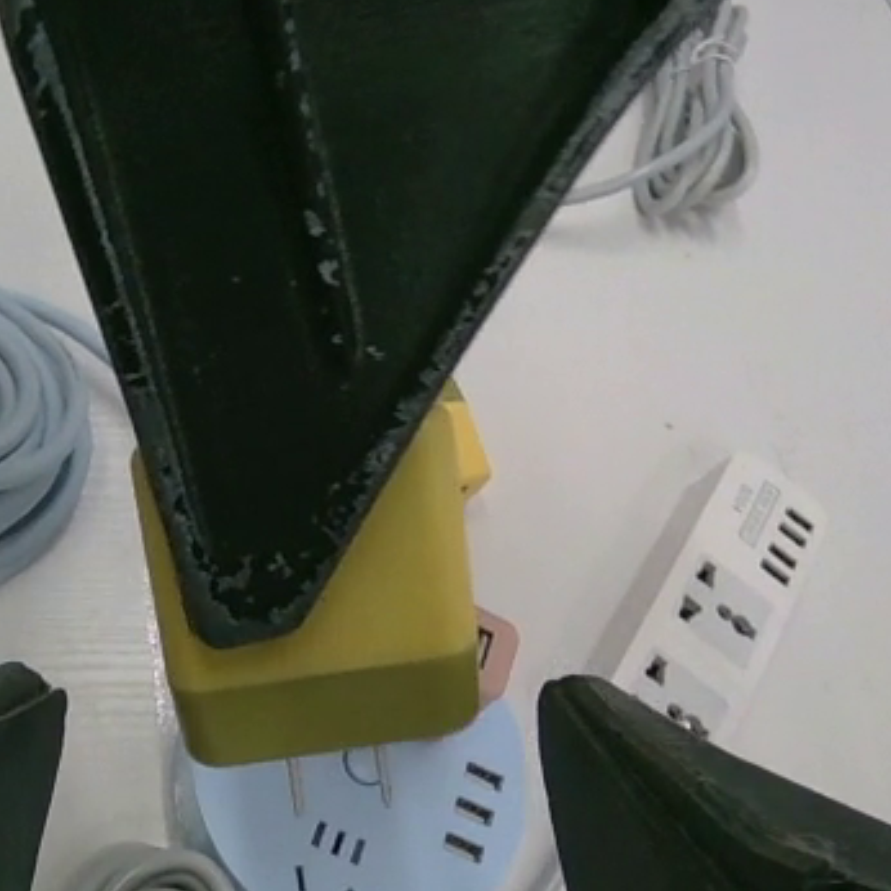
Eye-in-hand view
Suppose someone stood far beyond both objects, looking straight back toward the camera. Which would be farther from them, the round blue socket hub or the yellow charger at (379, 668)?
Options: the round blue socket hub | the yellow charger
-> the yellow charger
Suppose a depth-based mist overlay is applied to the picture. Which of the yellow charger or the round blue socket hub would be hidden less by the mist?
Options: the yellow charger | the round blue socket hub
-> the yellow charger
